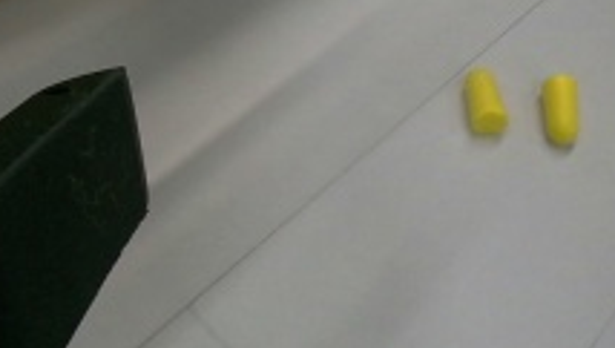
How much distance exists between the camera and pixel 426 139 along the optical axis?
21.5 centimetres

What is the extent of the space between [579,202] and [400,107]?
0.069 metres

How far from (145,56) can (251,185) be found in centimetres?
6.7

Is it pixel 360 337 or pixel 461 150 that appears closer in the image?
pixel 360 337

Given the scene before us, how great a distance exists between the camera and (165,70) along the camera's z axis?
0.227 metres

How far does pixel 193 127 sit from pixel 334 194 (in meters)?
0.053

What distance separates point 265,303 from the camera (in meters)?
0.183

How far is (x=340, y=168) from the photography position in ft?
0.681

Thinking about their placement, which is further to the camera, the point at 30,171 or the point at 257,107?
the point at 257,107

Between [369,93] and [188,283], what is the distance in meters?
0.092

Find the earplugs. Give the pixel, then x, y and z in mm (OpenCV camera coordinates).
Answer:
(484, 102), at (62, -25, 212)

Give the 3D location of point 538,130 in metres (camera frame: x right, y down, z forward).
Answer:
(0.083, -0.016, 0.218)

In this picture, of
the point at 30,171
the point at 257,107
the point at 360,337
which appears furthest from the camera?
the point at 257,107

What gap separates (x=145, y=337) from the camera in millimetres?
177

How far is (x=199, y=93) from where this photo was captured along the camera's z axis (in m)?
0.222

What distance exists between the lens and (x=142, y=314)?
0.181 meters

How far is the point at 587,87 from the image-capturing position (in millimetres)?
229

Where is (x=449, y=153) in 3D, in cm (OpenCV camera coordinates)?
(4.9, -0.7, 21.2)
